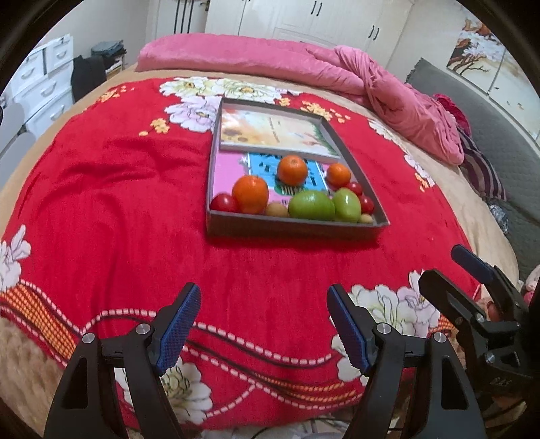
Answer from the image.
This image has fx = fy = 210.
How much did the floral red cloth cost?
The photo doesn't show what the cloth cost, so I can't tell.
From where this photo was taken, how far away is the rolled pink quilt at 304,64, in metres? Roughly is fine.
0.60 metres.
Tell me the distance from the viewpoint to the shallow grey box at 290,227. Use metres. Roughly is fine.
0.21 metres.
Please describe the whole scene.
A red cloth with flower patterns is spread over what looks like a bed, with a bunched pink cover along the far edge. A box on the cloth holds a group of round, fruit-like items in orange, green and dark red. Black gripper parts reach in from the bottom and right, and white drawers stand in the far left corner.
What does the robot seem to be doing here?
It seems to be handling or sorting the fruit-like items in the box on the bed, though no item is in its grip yet.
